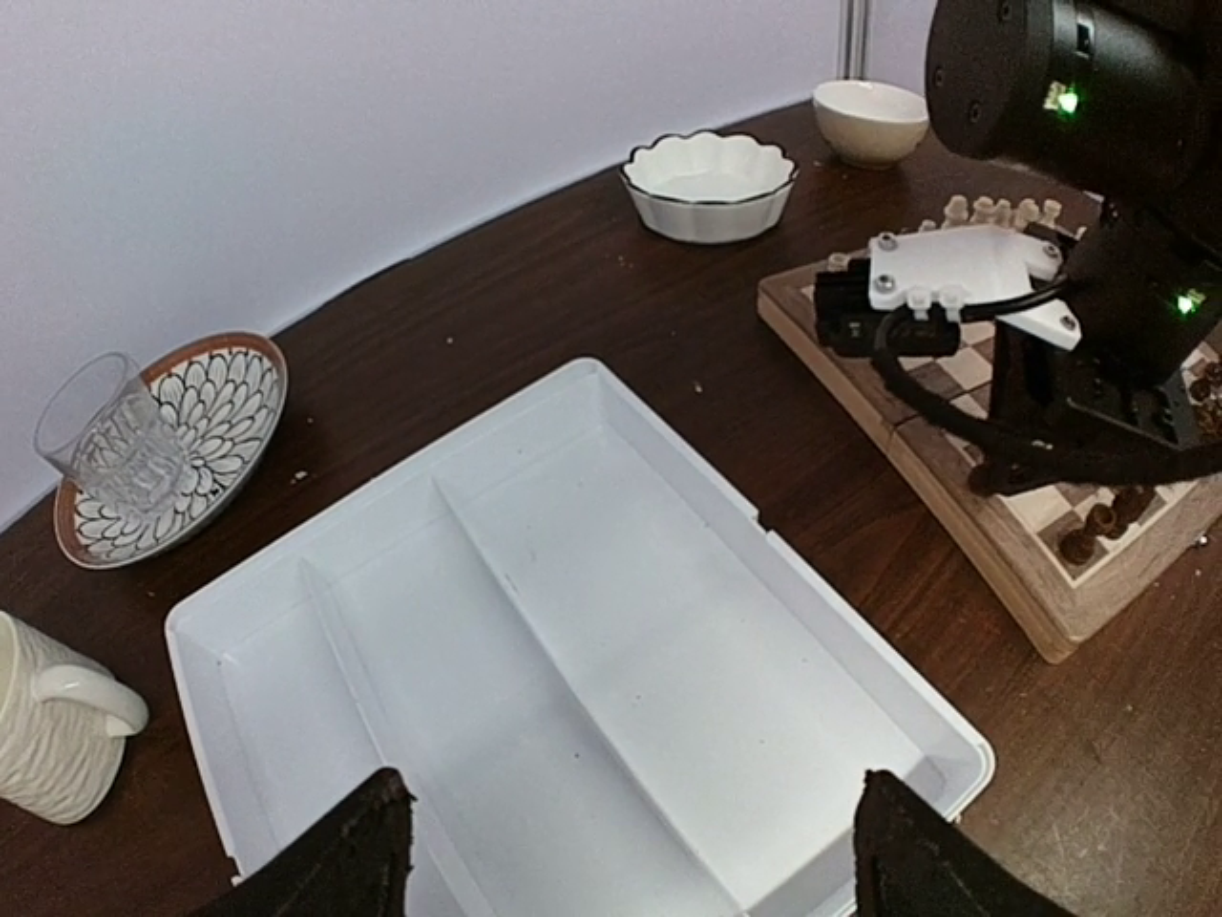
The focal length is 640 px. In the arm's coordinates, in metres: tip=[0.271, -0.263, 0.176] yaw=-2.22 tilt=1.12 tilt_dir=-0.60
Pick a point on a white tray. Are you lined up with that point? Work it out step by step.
White tray: pixel (634, 715)
Spot straight below the gripper: (672, 880)
Gap right in the picture ≈ -0.015 m
Gap up in the picture ≈ 0.071 m
Picture right, in the arm's axes = (cos(yaw), sin(yaw)) = (cos(-2.22), sin(-2.22)) = (-0.605, -0.797)
Picture up, in the arm's axes = (-sin(yaw), cos(yaw)) = (0.797, -0.605)
Move = gap right × picture right + gap up × picture up = -0.015 × (-0.605, -0.797) + 0.071 × (0.797, -0.605) = (0.066, -0.031) m
Target = tip + move = (0.271, -0.263) + (0.066, -0.031) = (0.337, -0.294) m
Length of the move = √(0.066² + (-0.031)²) = 0.073 m
Lined up (within 0.02 m)? 0.073 ≥ 0.02, so no
